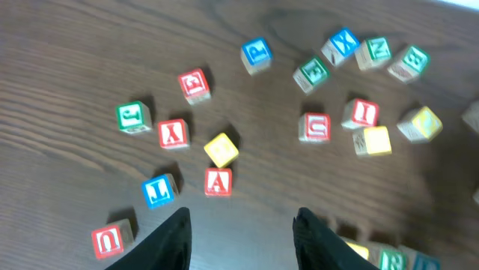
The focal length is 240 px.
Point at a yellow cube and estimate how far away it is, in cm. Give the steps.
Pixel: (371, 137)
Edges: (370, 128), (373, 154)
Size in the image = √((373 - 370)² + (154 - 128)²) = 26 px
True size ≈ 3.3 cm
Distance = focal length × true size / size in the image = 240 × 3.3 / 26 = 30.5 cm
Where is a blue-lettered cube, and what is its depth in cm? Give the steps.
Pixel: (341, 45)
Edges: (331, 37), (349, 56)
Size in the image = √((349 - 331)² + (56 - 37)²) = 26 px
True size ≈ 3.3 cm
Distance = focal length × true size / size in the image = 240 × 3.3 / 26 = 30.5 cm
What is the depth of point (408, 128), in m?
0.311
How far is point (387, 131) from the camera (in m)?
0.295
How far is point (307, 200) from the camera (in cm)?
31.0
